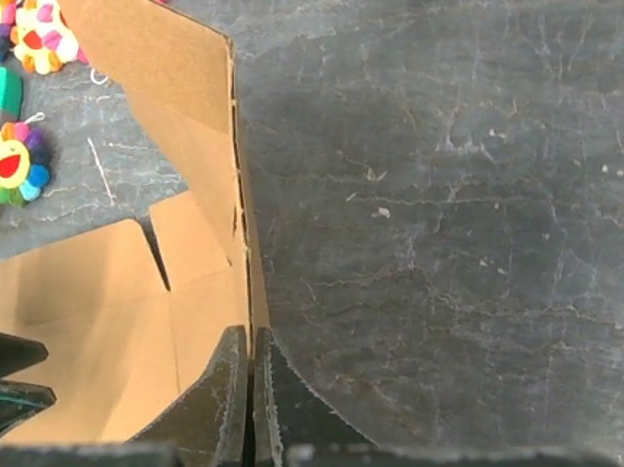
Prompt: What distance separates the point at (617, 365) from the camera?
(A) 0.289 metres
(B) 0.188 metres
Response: (A) 0.289 metres

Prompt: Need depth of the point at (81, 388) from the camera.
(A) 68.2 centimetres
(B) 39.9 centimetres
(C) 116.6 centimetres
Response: (B) 39.9 centimetres

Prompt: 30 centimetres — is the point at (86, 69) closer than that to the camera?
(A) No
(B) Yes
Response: (A) No

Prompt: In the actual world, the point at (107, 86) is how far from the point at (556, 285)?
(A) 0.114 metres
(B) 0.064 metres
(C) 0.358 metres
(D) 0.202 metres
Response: (C) 0.358 metres

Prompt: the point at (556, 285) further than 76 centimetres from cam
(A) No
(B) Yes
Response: (A) No

